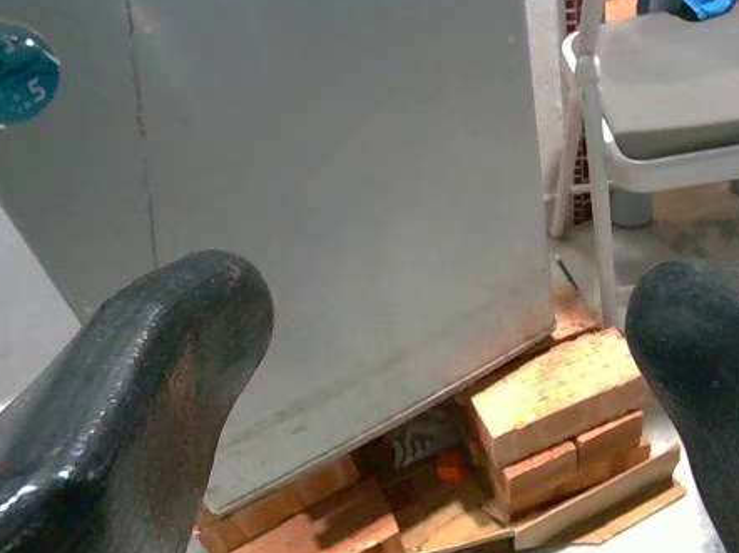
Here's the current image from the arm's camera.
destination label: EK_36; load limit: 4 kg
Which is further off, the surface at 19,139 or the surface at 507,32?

The surface at 507,32

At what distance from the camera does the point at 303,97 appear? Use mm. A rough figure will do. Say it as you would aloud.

Five hundred seventeen millimetres

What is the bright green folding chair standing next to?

The chair is not green but pale grey or white, and it stands near the big grey panel.

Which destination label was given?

EK_36

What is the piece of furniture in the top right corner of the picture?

It is a folding chair.

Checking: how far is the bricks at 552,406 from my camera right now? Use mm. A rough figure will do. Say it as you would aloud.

Seven hundred sixty-six millimetres

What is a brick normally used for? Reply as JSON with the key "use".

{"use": "building walls and other structures"}

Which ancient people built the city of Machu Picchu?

The Inca built Machu Picchu.

